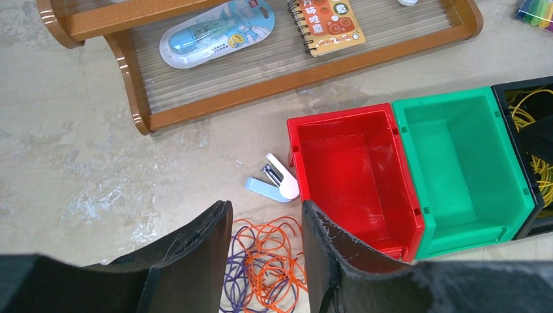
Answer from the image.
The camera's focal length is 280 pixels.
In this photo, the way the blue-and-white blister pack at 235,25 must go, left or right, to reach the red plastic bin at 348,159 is right.
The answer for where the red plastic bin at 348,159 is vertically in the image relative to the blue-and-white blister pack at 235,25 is down.
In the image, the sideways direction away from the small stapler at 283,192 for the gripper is left.
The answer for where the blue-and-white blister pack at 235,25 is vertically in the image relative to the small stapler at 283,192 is up.
